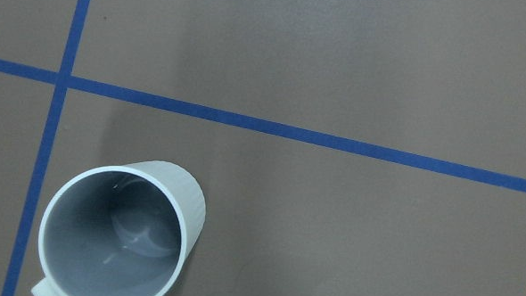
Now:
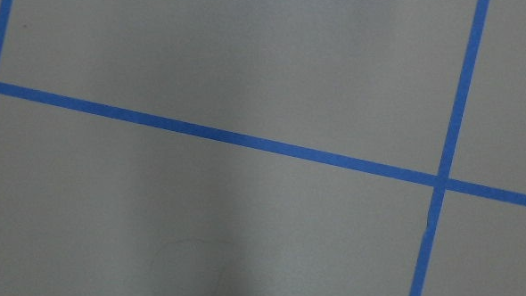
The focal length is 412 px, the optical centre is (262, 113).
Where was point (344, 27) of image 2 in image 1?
[445, 22]
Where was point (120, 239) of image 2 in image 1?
[200, 250]
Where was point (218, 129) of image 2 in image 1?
[309, 130]
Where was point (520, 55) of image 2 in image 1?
out of view
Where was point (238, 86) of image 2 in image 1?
[331, 85]
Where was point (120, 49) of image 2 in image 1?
[206, 44]
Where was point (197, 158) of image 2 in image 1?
[286, 161]
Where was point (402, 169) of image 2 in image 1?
[511, 177]
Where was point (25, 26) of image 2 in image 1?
[105, 18]
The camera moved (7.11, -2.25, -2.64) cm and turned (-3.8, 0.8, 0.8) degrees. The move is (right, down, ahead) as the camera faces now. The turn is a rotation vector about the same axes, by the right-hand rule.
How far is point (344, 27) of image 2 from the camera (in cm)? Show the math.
In image 1: (445, 22)
Lens distortion: small
Corrected for the turn = (445, 22) rotated by (3.8, -0.8, -0.8) degrees = (440, -9)
Parallax in x = 440 - 344 = 96 px
Pixels from centre = 440 - 262 = 178 px
Depth = (focal length * move right - pixels from centre * move ahead) / parallax = (412 * 7.11 - 178 * (-2.64)) / 96 = (2929.32 - (-469.92)) / 96 = 3399.24 / 96 = 35.4 cm
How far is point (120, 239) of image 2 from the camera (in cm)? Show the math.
In image 1: (200, 250)
Lens distortion: small
Corrected for the turn = (200, 250) rotated by (3.8, -0.8, -0.8) degrees = (197, 221)
Parallax in x = 197 - 120 = 77 px
Pixels from centre = 197 - 262 = -65 px
Depth = (focal length * move right - pixels from centre * move ahead) / parallax = (412 * 7.11 - (-65) * (-2.64)) / 77 = (2929.32 - 171.6) / 77 = 2757.72 / 77 = 35.8 cm
